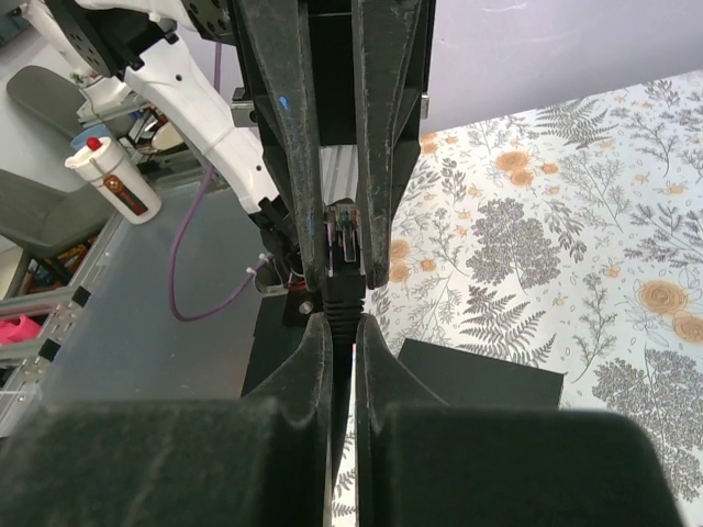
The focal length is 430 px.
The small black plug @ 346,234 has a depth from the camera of 12.4 cm.
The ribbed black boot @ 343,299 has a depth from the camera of 13.1 cm.
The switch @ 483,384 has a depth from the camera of 40.9 cm.
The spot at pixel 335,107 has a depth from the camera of 16.4 cm.
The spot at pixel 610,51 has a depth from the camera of 64.6 cm.
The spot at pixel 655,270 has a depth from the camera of 44.7 cm.
